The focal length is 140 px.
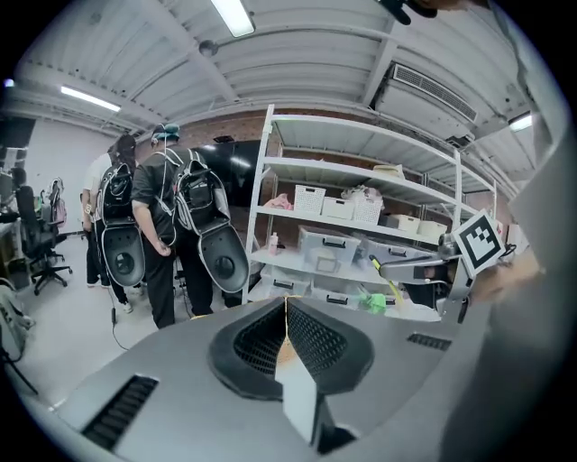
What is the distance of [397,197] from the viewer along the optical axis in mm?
1367

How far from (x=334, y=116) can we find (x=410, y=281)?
2.189m

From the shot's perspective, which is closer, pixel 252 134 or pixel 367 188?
pixel 367 188

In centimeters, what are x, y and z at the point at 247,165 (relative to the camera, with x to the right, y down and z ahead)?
(-39.9, -67.8, 126.9)

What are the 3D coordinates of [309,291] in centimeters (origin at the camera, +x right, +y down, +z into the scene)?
(19.6, 50.3, 110.6)

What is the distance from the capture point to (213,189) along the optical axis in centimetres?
82.2

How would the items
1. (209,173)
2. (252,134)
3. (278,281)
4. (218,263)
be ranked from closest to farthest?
(209,173), (218,263), (278,281), (252,134)

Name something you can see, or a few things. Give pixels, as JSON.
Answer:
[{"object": "knife", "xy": [392, 286]}]

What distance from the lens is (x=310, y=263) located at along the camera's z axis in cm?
104.0

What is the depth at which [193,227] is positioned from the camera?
64.5 centimetres

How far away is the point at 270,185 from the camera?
1.733 m

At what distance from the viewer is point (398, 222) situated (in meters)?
1.055

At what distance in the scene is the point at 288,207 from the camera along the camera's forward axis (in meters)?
1.129

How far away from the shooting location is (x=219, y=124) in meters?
1.772

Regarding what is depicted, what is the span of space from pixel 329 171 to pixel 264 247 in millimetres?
1001

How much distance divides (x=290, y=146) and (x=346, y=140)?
707 millimetres

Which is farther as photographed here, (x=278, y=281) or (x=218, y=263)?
(x=278, y=281)

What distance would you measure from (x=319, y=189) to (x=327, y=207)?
6.43 inches
